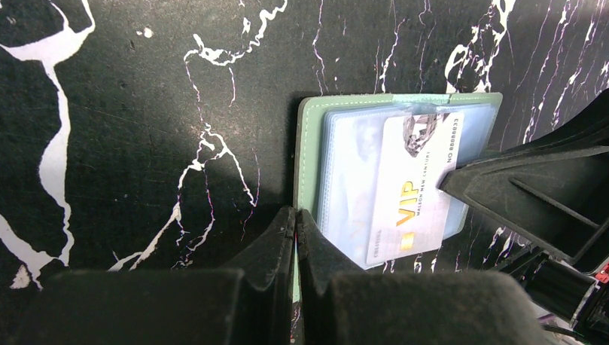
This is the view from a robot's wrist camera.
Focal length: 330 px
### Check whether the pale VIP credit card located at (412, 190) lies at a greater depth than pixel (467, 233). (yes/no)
No

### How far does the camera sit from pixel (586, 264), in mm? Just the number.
172

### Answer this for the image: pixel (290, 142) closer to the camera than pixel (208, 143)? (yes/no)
No

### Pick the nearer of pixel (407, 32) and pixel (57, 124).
pixel (57, 124)

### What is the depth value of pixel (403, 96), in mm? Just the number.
165

